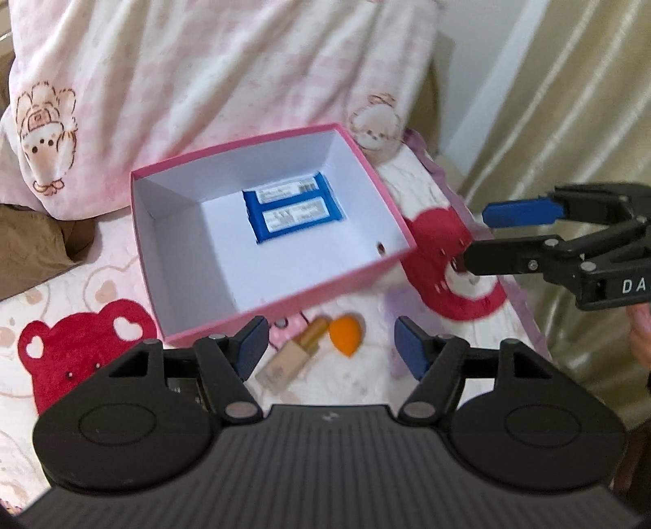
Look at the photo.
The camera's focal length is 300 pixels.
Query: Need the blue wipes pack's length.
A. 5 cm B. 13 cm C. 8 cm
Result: B
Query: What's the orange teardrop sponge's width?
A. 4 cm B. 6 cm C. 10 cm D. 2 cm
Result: A
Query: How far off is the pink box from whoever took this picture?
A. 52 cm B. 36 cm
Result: B
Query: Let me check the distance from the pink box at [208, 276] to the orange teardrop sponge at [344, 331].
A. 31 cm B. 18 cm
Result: B
